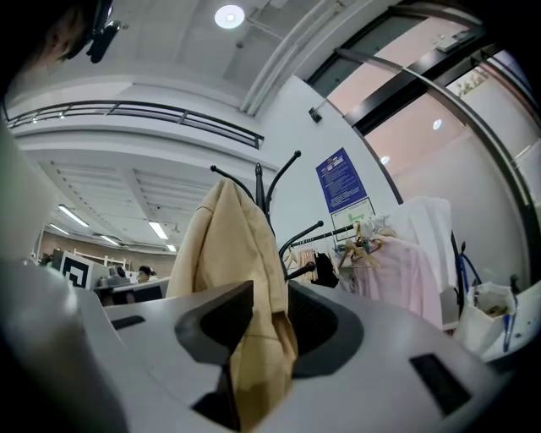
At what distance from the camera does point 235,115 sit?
2.282 m

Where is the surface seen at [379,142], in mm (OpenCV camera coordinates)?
(1017, -696, 864)

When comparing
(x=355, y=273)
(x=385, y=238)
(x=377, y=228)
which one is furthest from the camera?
(x=355, y=273)

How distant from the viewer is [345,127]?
0.838 m

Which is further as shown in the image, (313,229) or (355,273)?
(355,273)

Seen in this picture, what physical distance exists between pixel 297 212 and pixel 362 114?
1.219 meters

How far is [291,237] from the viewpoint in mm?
1235

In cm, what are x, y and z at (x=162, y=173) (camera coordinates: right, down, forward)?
(-119.8, -48.9, 113.5)

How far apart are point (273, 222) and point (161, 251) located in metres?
5.803

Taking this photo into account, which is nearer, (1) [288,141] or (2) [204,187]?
(1) [288,141]

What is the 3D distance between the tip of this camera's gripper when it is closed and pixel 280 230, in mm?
1310

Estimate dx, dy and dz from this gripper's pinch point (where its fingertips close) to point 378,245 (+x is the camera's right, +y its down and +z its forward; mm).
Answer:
(393, 47, 265)

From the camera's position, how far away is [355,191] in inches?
29.60

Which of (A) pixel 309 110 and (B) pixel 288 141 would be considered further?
(B) pixel 288 141

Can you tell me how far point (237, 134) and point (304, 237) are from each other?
6.490ft

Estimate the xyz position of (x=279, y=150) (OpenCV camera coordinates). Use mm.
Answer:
(129, -954, 1678)

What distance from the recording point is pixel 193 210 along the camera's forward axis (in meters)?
2.336

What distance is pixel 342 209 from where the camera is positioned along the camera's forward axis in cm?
82.0

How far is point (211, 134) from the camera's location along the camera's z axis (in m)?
1.224

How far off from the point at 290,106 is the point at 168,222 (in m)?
3.332

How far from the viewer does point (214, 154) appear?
1.258 m

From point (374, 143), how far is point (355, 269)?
1.155 metres

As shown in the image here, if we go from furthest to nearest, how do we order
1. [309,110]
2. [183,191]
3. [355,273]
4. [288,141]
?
1. [183,191]
2. [288,141]
3. [309,110]
4. [355,273]

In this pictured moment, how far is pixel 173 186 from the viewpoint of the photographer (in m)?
1.641

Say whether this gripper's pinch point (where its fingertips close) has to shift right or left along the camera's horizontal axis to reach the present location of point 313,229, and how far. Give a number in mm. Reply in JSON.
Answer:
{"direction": "right", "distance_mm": 145}

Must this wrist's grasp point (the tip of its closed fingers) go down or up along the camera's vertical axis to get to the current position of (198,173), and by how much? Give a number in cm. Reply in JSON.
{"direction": "up", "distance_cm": 52.3}

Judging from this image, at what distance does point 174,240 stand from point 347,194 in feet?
16.120
